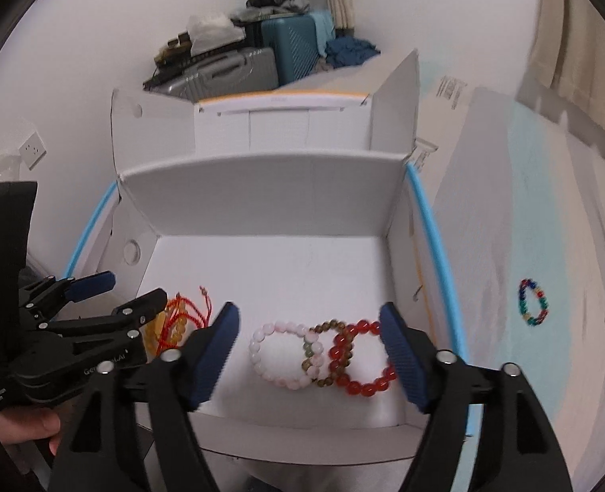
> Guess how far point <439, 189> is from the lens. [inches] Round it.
14in
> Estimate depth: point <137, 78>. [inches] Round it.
22in
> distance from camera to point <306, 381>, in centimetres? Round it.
21cm
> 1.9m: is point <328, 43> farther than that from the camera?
no
